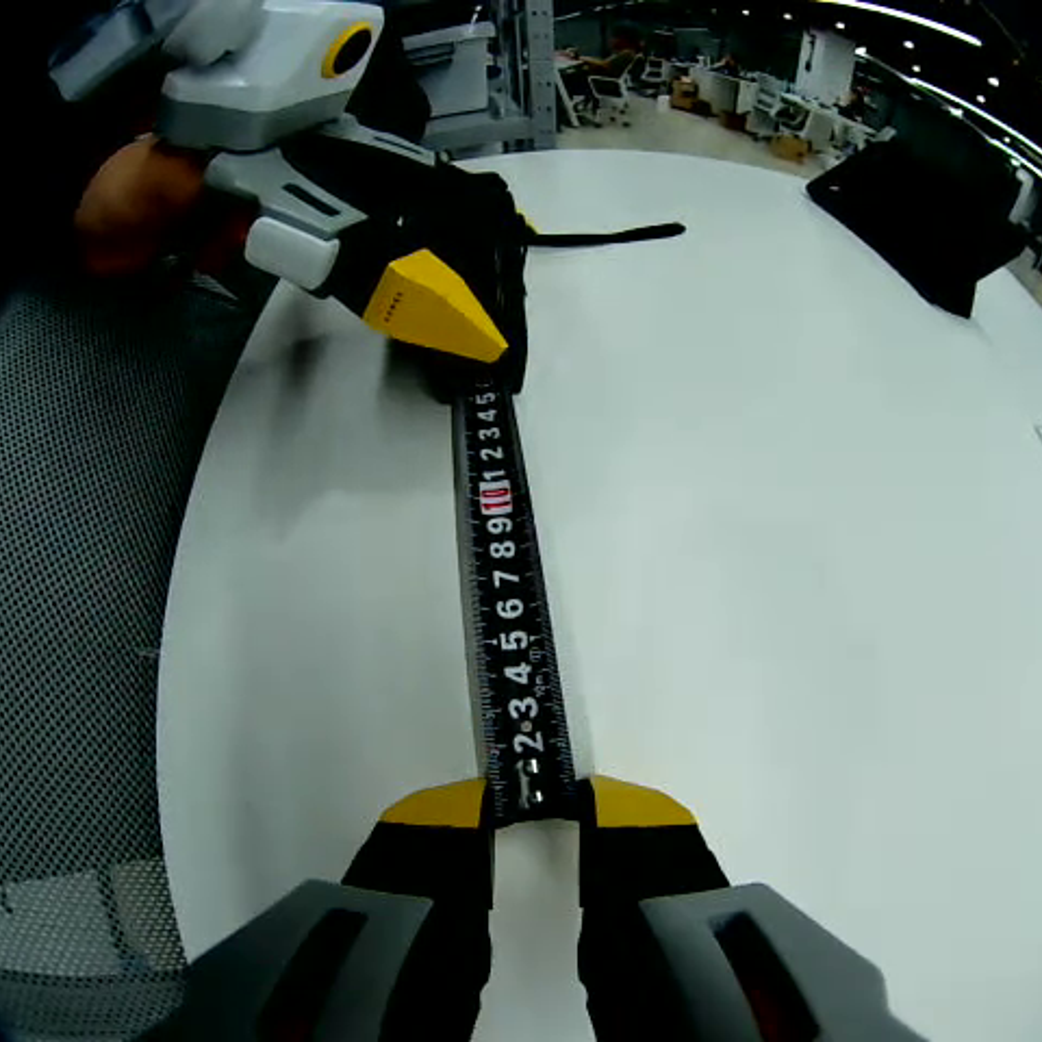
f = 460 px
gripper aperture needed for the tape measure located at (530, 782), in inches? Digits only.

0.9

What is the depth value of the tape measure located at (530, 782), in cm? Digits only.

10.6

